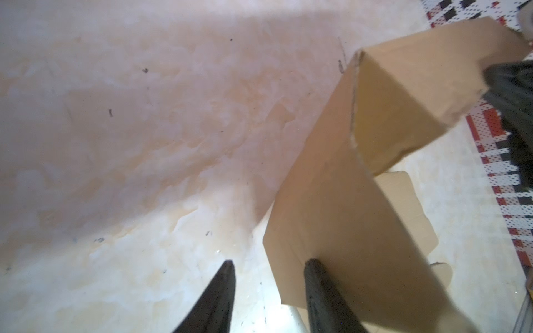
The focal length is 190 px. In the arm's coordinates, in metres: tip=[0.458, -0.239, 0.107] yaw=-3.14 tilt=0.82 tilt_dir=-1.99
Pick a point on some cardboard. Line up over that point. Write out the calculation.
Cardboard: at (397, 110)
Going straight down, the gripper lands at: (227, 247)
Offset right in the image ≈ 0.041 m
Offset up in the image ≈ 0.069 m
Image right, in the arm's axes = (cos(yaw), sin(yaw)) = (cos(-3.14), sin(-3.14)) = (-1.000, -0.002)
Image up, in the arm's axes = (-sin(yaw), cos(yaw)) = (0.002, -1.000)
Move = offset right · image right + offset up · image up = 0.041 · (-1.000, -0.002) + 0.069 · (0.002, -1.000) = (-0.041, -0.069) m
New position = tip + move = (0.458, -0.239) + (-0.041, -0.069) = (0.417, -0.308) m
Length of the move = √((-0.041)² + (-0.069)²) = 0.080 m
Lined up already (within 0.02 m)? 0.080 ≥ 0.02, so no
